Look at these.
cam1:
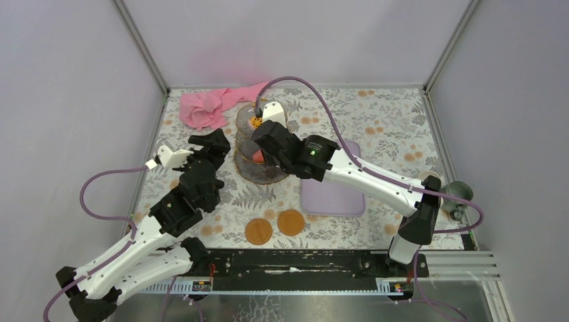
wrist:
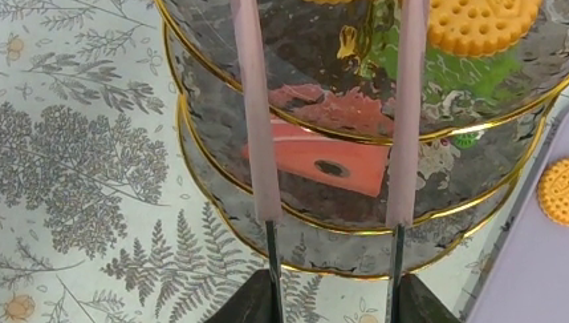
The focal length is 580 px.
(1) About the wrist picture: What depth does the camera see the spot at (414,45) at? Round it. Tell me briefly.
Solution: Close to 13 cm.
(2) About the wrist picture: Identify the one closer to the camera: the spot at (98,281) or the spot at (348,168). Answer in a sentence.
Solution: I'd say the spot at (348,168).
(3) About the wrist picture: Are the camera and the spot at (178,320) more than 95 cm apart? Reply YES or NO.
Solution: NO
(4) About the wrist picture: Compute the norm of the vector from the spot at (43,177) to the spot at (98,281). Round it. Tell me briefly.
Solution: Just about 9 cm.
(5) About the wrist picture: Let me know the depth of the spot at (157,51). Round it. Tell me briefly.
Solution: Somewhere near 44 cm.
